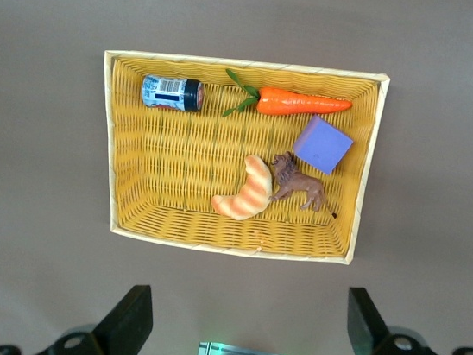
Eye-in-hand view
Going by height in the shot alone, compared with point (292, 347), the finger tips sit higher.
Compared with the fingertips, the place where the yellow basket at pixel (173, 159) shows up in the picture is higher.
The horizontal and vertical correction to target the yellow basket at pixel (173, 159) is 15.5 centimeters left and 3.8 centimeters up.
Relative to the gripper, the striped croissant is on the left.
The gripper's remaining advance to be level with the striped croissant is 36.1 centimeters.
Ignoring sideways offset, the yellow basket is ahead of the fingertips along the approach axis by 39.4 centimeters.
